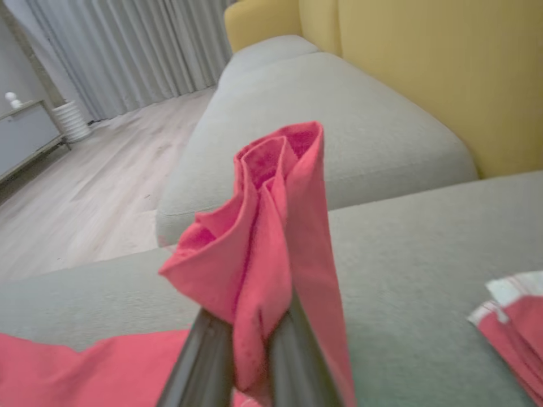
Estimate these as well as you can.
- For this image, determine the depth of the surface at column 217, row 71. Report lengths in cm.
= 329.2
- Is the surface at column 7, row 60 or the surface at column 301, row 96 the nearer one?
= surface at column 301, row 96
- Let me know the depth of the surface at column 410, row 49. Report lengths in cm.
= 65.1
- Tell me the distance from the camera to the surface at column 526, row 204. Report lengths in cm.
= 27.2
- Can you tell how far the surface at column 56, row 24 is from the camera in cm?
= 292.3
